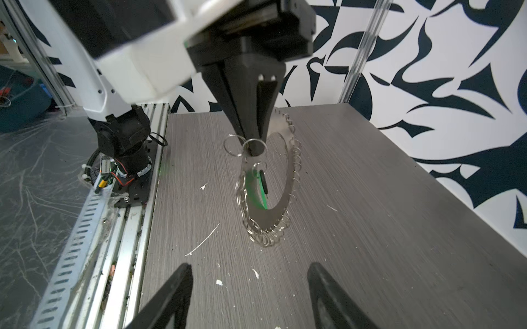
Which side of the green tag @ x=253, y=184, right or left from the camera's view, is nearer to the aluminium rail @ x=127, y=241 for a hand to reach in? Left
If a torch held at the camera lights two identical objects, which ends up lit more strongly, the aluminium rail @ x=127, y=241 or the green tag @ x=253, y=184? The green tag
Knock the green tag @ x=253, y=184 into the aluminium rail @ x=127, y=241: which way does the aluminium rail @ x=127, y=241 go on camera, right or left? Left
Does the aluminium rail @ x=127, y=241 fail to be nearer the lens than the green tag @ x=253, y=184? Yes
